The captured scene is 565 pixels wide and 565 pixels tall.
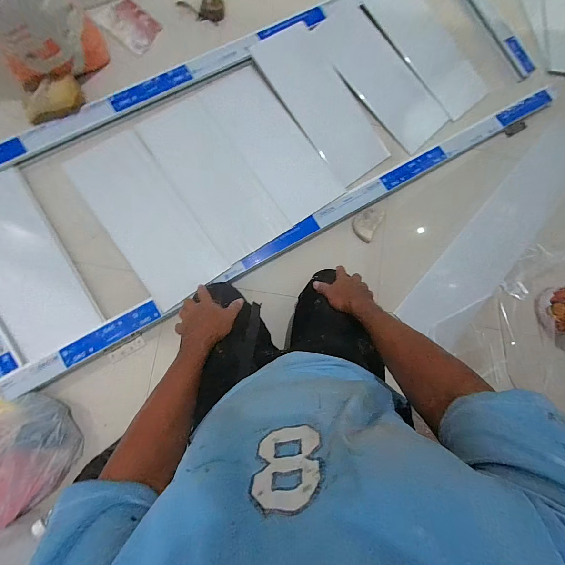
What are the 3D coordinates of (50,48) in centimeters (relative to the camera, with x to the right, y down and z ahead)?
(-54.6, -55.2, 65.2)

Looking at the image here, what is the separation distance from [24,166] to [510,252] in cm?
145.5

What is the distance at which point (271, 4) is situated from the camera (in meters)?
0.885

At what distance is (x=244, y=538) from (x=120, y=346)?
673 mm

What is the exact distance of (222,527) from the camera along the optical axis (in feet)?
0.590

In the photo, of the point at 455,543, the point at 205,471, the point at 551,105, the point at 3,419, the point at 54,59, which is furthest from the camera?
the point at 551,105

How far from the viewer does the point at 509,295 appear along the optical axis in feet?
2.917

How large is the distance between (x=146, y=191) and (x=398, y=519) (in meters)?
0.818

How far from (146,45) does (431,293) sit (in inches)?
44.31

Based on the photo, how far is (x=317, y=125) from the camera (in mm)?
868

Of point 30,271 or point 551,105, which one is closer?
point 30,271

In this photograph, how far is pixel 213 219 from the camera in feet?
2.466

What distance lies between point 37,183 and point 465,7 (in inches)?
57.01

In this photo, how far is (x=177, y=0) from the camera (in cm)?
82.7

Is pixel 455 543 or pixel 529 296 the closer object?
pixel 455 543

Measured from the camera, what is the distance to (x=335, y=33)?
874mm

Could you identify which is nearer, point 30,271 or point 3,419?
point 3,419

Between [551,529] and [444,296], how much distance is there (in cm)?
79.6

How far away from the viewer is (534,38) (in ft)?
3.360

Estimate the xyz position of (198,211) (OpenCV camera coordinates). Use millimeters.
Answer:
(-228, -192, 750)

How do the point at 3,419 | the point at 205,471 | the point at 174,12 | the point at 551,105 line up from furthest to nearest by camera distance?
the point at 551,105 > the point at 174,12 > the point at 3,419 > the point at 205,471

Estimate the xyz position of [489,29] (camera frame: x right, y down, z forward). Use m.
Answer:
(0.705, -0.865, 0.945)

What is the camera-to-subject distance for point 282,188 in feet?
2.658
